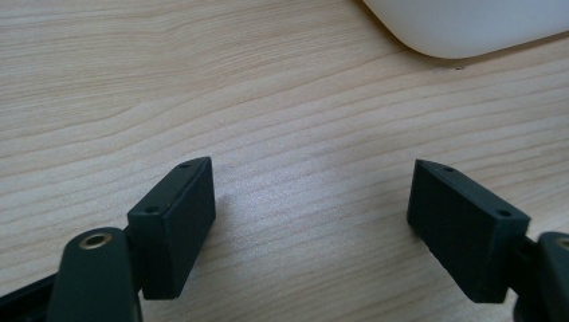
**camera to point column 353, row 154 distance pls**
12.1 centimeters

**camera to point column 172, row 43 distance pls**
15.0 centimeters

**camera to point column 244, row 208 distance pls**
11.2 centimeters

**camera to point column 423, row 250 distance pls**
10.5 centimeters

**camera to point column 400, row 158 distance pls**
12.0 centimeters

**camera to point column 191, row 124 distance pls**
12.8 centimeters

